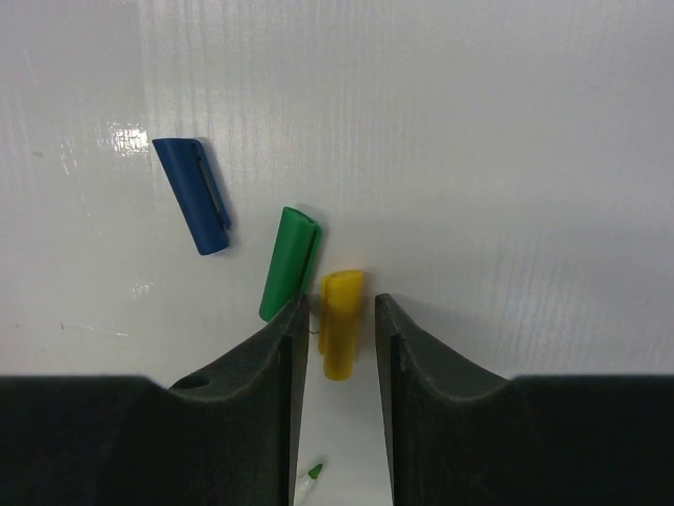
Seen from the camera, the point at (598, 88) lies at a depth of 0.122 metres.
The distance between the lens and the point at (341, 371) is 0.155 metres.
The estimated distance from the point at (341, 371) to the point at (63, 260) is 0.118 metres.
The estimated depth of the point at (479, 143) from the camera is 0.131 metres.
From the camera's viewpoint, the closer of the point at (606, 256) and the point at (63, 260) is the point at (606, 256).
